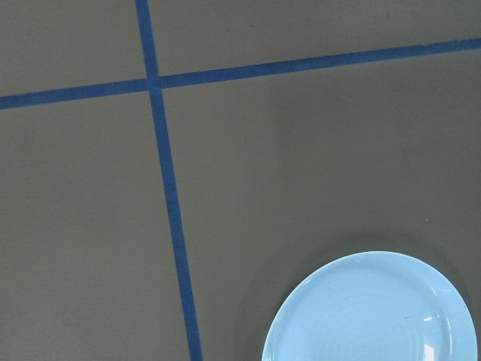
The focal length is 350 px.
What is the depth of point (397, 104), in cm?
30.8
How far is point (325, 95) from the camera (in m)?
0.301
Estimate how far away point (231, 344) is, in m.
0.295
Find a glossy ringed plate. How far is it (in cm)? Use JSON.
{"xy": [372, 308], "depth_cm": 30.5}
